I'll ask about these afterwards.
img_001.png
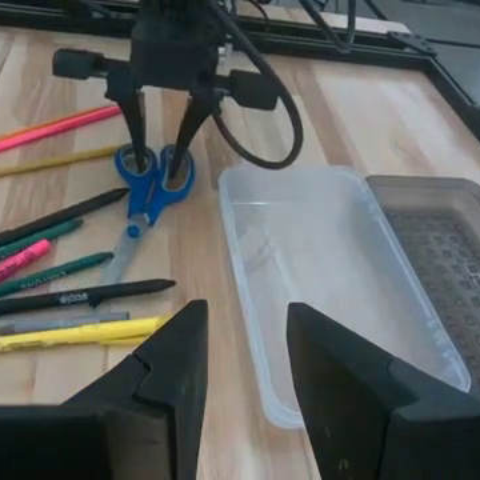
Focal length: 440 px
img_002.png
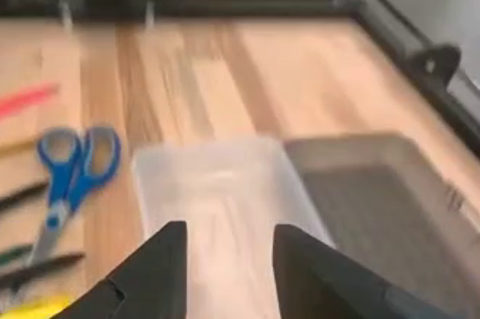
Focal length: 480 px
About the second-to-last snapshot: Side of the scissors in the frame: left.
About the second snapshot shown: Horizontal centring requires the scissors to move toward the right.
